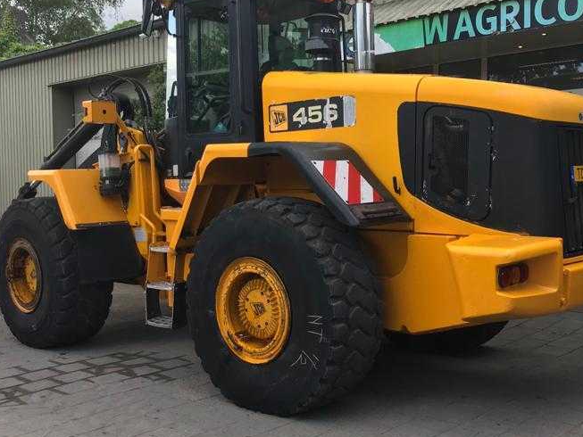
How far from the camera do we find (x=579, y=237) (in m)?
4.35

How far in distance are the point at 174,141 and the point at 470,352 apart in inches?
114

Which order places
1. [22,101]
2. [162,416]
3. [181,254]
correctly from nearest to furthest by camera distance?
[162,416] < [181,254] < [22,101]

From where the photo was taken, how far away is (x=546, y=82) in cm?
819

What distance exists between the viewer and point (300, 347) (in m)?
4.24

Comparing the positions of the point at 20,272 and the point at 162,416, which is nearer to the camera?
the point at 162,416

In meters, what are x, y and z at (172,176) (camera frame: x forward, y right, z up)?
(5.86, -0.93, 0.33)

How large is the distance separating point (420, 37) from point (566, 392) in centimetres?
400

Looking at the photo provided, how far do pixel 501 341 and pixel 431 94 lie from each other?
306cm

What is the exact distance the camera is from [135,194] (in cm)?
619

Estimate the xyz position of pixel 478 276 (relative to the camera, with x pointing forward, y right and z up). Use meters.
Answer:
(3.83, 0.98, -0.31)

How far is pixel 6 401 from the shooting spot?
5.02 metres

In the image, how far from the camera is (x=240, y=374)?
15.0ft

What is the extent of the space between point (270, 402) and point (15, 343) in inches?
131

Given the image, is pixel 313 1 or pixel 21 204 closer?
pixel 313 1

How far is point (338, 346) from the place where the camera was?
4.07 metres

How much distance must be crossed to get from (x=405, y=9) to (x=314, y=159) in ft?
14.4

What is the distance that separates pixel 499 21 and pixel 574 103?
267cm

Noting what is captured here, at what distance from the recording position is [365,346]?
13.5ft

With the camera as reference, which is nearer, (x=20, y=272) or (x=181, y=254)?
(x=181, y=254)

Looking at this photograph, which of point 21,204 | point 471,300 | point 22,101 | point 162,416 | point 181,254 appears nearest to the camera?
point 471,300

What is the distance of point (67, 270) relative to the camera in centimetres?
619

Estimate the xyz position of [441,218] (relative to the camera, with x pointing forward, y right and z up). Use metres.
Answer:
(4.22, 0.86, 0.00)
